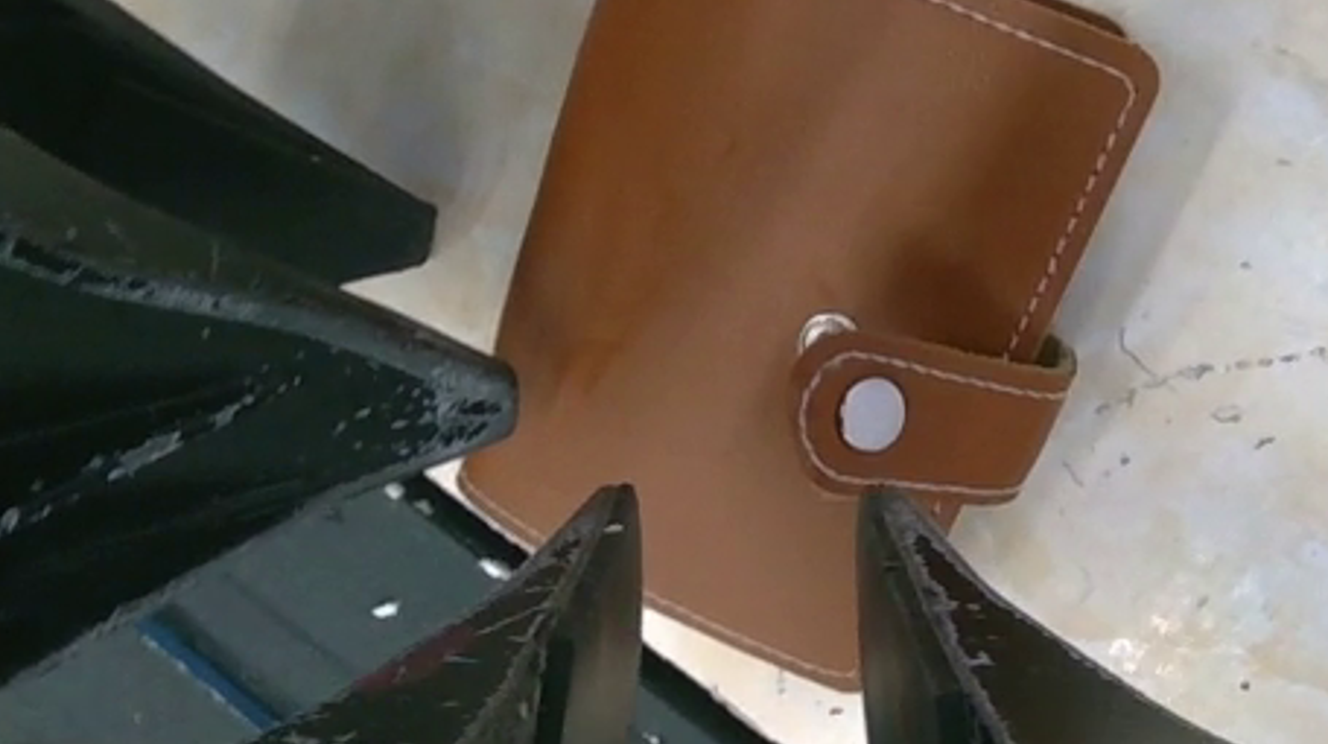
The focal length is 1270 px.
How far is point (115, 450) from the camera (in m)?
0.144
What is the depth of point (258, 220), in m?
0.184
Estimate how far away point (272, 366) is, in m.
0.153
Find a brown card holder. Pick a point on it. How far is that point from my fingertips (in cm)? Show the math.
Where the fingertips would meet: pixel (749, 507), depth ≈ 14.9 cm
Brown card holder: pixel (856, 118), depth ≈ 16.8 cm
Forward = object depth - fingertip depth = 16.8 - 14.9 = 1.9 cm
Right of the fingertips ≈ 1.4 cm
Down from the fingertips ≈ -4.9 cm
Total distance = √(forward² + right² + down²) = √(1.9² + 1.4² + (-4.9)²) = 5.4 cm
